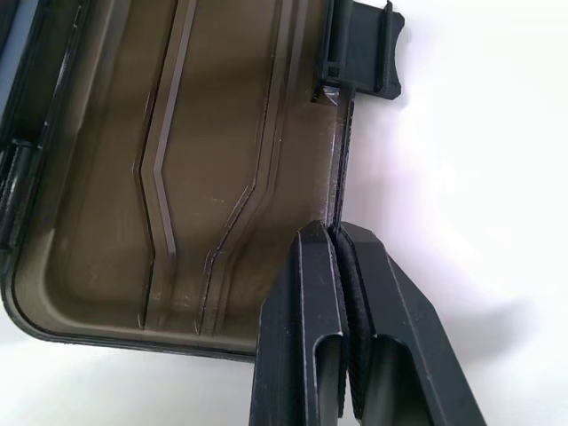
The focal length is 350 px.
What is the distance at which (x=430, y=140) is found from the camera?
12.2 centimetres

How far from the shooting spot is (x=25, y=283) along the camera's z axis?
0.093 m

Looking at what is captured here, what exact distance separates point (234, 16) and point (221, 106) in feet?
0.110

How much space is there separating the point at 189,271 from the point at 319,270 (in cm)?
4.2

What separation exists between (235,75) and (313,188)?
0.044 m

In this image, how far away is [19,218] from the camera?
0.312 feet

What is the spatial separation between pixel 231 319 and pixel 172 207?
3.6cm

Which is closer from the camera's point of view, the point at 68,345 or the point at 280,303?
the point at 280,303

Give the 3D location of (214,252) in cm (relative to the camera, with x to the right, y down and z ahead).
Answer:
(-1.8, 1.1, 9.8)

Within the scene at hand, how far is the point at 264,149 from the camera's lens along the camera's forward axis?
106mm

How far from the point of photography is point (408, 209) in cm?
11.4

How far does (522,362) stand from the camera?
0.350 ft

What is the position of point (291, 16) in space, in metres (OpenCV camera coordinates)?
(0.004, -0.067, 0.118)

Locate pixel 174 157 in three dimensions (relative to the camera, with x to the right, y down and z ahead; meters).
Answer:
(-0.031, -0.017, 0.104)

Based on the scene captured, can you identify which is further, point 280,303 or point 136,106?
point 136,106

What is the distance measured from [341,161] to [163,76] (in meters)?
0.062

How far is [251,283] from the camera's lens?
0.097 metres

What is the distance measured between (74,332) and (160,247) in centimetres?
3.1

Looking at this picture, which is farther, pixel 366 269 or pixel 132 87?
pixel 132 87

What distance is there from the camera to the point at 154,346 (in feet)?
0.303

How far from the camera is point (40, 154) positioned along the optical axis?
0.100 m
